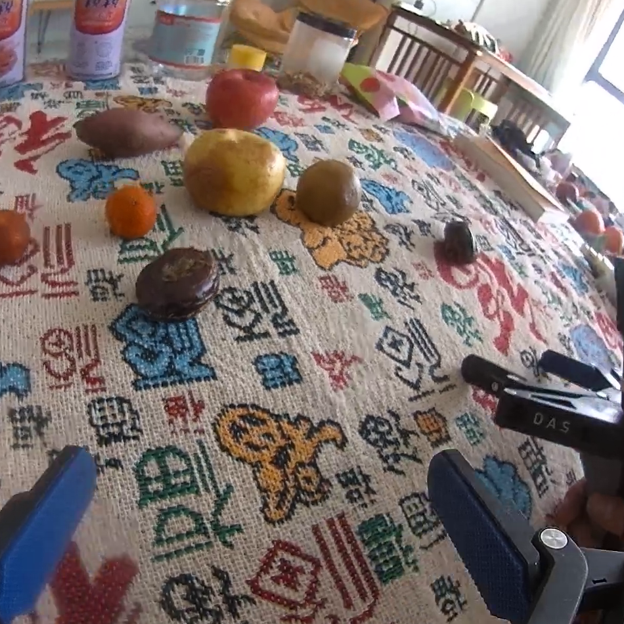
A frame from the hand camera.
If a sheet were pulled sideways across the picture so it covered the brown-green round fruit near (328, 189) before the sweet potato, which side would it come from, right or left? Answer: Right.
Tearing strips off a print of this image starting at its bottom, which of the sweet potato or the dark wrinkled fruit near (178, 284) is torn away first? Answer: The dark wrinkled fruit.
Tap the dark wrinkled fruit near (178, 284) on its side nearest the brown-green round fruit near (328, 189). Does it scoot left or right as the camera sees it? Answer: Left.
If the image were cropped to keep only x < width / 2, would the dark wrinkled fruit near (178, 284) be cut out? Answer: No.
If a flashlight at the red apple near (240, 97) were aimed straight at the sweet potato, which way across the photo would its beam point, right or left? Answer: Left.
